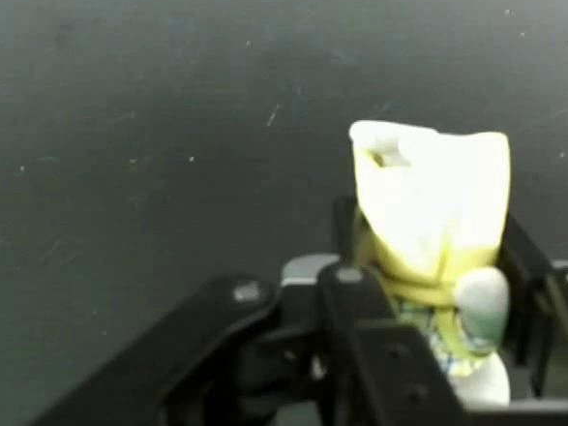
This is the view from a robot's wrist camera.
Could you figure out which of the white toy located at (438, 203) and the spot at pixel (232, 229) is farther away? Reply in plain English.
Ranking the white toy located at (438, 203) and the spot at pixel (232, 229) by depth, the farther comes out as the spot at pixel (232, 229).
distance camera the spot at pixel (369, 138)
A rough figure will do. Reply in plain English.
The distance between the lens and the spot at pixel (369, 138) is 17 cm.
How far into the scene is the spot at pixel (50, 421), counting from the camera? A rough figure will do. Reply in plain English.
The camera is separated from the spot at pixel (50, 421) by 9 cm.
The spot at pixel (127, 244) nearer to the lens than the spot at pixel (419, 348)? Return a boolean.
False
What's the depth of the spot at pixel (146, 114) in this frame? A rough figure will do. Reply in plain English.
The z-distance from the camera to the spot at pixel (146, 114) is 22 cm.
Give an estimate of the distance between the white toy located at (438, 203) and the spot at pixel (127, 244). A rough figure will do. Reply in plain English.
The distance of the white toy located at (438, 203) from the spot at pixel (127, 244) is about 12 cm.
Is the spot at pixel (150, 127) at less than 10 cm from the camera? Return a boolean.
False
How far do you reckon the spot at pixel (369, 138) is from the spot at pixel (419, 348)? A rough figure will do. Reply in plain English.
The distance of the spot at pixel (369, 138) from the spot at pixel (419, 348) is about 8 cm.
